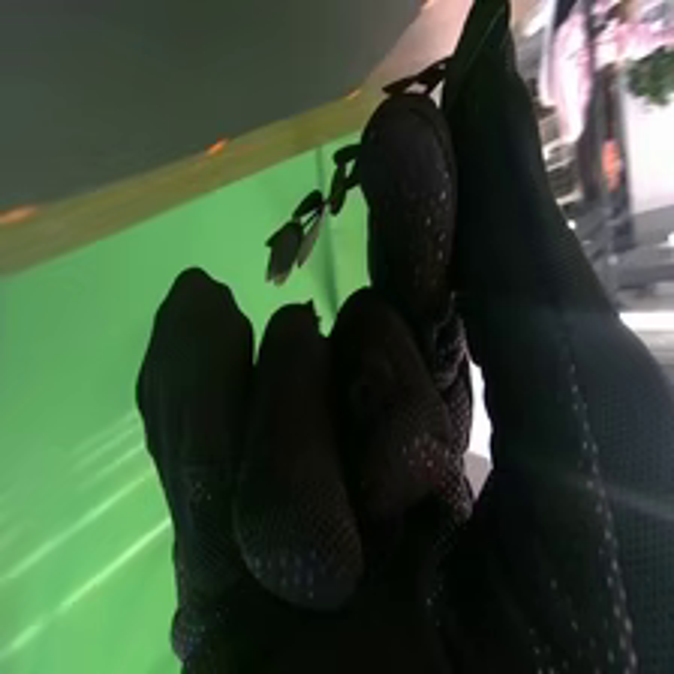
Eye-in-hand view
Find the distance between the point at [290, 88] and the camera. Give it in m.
0.296 m
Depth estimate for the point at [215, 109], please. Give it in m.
0.263 m
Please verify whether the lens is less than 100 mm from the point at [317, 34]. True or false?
False
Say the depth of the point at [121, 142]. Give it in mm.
238 mm
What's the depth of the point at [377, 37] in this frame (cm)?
29.6 cm
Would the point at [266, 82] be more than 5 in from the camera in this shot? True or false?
True
